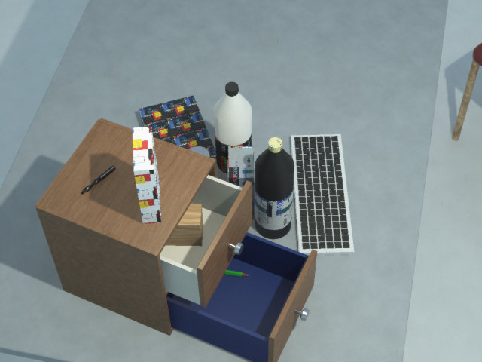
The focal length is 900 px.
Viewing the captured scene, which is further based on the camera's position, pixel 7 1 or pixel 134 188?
pixel 7 1

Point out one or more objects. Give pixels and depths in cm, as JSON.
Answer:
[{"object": "box", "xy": [146, 175], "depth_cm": 166.5}, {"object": "bottle", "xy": [230, 126], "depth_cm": 208.0}]

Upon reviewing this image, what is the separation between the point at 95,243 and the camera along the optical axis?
71.72 inches

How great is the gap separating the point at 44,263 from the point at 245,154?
0.54m

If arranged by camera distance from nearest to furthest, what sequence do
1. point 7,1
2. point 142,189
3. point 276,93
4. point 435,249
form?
1. point 142,189
2. point 276,93
3. point 435,249
4. point 7,1

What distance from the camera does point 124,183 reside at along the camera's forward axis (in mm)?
1850

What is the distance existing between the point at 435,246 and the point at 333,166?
105.0 cm

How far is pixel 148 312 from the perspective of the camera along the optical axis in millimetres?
1967

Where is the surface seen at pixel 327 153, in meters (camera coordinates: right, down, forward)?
(0.221, -0.070, 2.298)

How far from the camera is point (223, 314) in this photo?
2.03 metres

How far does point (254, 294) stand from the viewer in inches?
81.04

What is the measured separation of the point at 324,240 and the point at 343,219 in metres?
0.08

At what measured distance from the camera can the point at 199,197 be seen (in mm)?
1979

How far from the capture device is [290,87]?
2455 millimetres

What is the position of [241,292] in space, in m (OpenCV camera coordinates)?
(0.001, 0.253, 2.062)

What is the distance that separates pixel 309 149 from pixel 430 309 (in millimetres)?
998

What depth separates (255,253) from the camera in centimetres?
205.4

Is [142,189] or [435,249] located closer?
[142,189]
